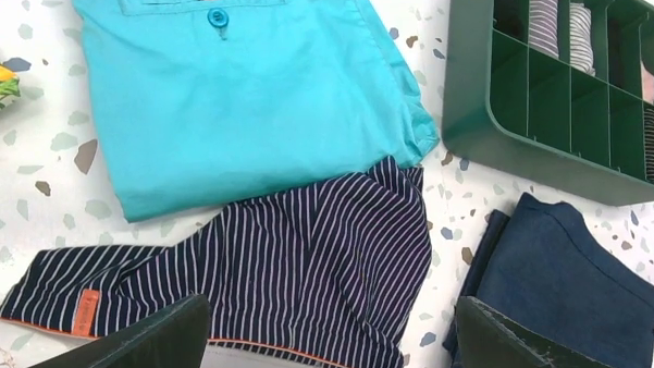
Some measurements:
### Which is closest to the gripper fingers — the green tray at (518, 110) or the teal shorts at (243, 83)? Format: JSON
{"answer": "teal shorts"}

